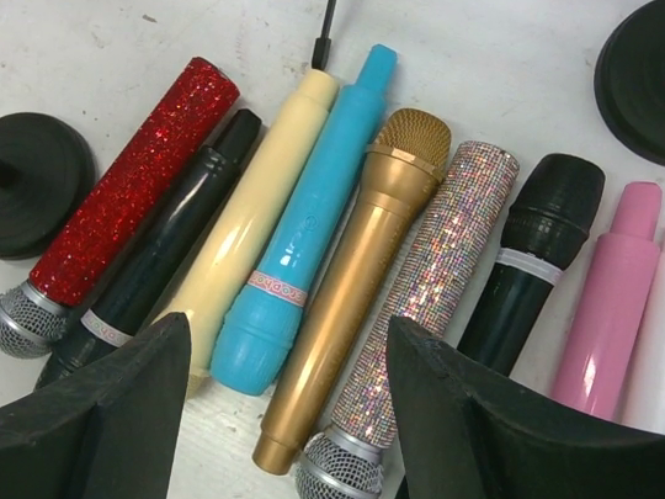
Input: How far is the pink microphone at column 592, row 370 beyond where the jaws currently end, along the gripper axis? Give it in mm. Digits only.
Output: 58
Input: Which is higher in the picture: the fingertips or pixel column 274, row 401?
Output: the fingertips
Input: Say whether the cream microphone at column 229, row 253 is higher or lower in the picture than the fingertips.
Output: higher
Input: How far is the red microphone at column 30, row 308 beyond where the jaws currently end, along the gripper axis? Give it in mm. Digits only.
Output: 111
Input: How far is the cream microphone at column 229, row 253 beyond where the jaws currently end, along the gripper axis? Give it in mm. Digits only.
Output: 134
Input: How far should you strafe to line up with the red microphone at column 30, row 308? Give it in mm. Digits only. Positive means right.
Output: -166
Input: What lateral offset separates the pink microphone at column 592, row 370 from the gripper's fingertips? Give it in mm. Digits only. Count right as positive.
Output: 166
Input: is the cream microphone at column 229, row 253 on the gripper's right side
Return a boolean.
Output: false
